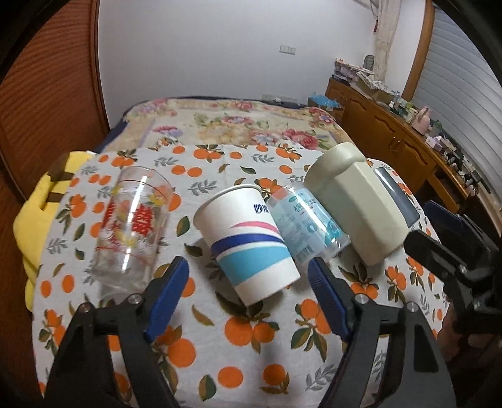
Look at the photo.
### Is the white paper cup more than 5.2 inches wide? Answer yes or no.
no

### To get the orange-print cloth at (274, 351) to the white paper cup, which way does it have to go in the frame: down or up?
up

